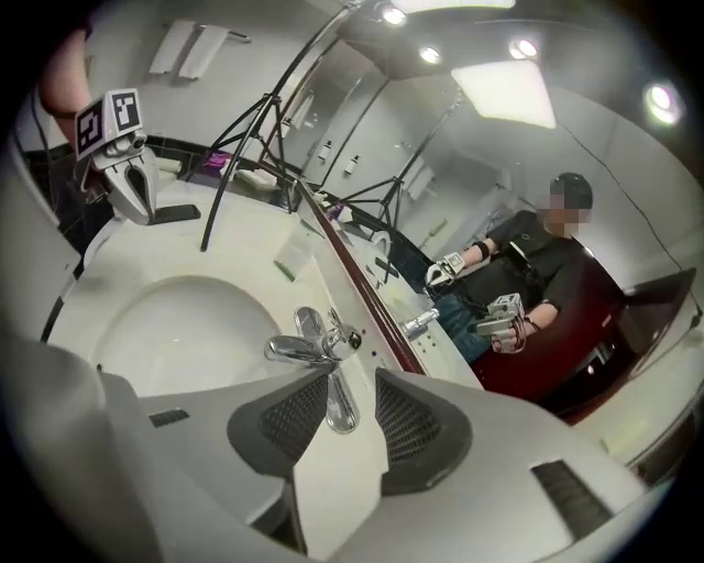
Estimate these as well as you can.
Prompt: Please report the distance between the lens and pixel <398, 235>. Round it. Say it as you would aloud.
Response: six feet

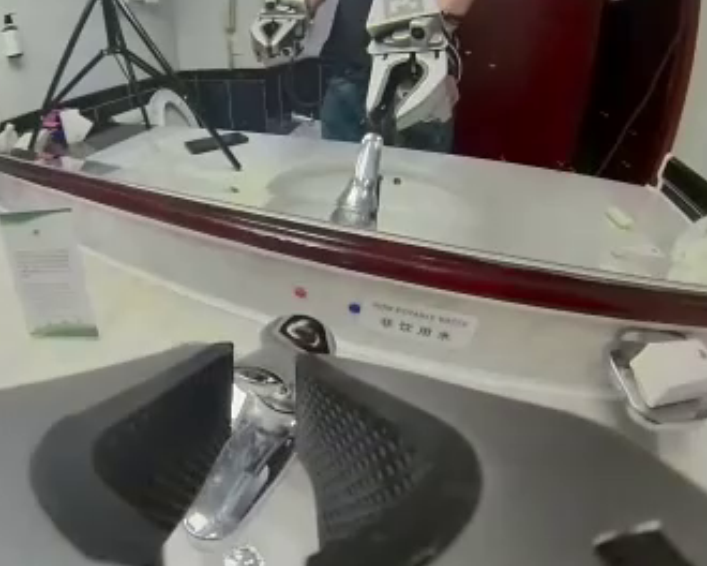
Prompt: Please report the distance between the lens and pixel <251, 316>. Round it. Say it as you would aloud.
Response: one foot

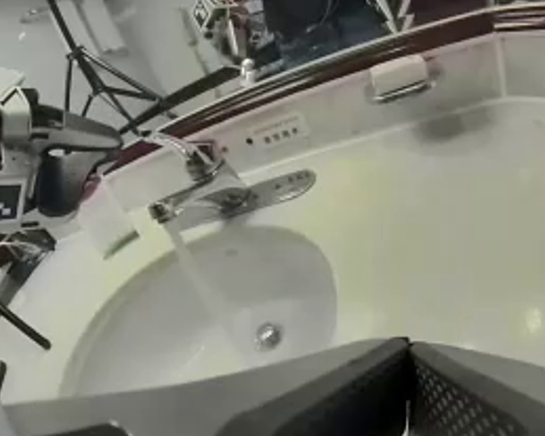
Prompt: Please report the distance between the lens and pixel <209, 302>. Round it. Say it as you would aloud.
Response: two feet

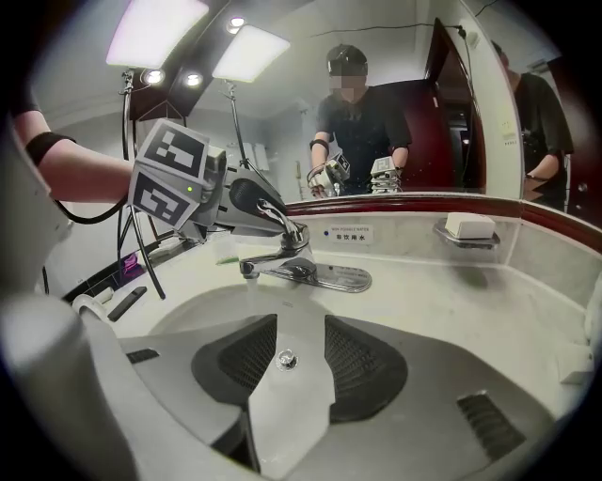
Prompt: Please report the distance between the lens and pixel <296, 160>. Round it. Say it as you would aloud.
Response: six feet

